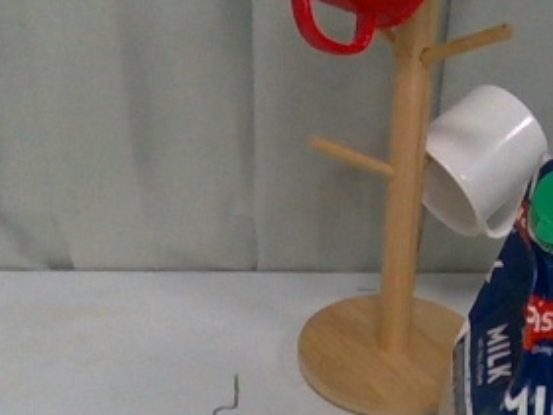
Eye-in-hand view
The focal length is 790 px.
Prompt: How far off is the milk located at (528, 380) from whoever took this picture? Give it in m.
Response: That's 0.282 meters.

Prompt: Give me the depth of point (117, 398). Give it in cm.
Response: Its depth is about 49.2 centimeters.

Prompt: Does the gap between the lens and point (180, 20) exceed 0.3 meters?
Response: Yes.

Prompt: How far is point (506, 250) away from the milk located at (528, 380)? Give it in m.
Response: ~0.069 meters

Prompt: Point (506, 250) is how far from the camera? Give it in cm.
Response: Estimated at 33.3 centimeters.

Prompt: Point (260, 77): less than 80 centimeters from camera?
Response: Yes.

